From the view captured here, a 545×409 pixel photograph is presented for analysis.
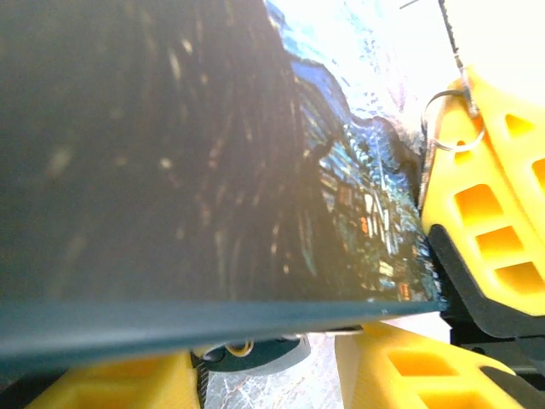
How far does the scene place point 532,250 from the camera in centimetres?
8.1

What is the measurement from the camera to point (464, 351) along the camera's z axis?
68mm

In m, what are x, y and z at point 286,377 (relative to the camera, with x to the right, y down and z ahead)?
(0.008, 0.079, 0.152)

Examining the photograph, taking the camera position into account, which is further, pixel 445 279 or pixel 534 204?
pixel 445 279

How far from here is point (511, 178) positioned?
77 millimetres

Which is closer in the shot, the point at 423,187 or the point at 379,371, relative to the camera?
the point at 379,371

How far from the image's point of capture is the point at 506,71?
80mm

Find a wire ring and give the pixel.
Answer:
(451, 123)

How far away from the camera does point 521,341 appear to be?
0.093 m

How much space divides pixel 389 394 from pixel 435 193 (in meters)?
0.056

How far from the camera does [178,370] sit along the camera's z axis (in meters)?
0.064

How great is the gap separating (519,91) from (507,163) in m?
0.016

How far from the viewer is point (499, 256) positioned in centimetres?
8.7

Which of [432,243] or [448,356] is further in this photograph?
[432,243]

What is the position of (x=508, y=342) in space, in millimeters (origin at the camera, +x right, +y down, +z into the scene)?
(80, 46, 110)

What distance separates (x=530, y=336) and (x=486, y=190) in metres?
0.043

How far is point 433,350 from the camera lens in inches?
2.73

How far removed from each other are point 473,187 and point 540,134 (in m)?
0.021
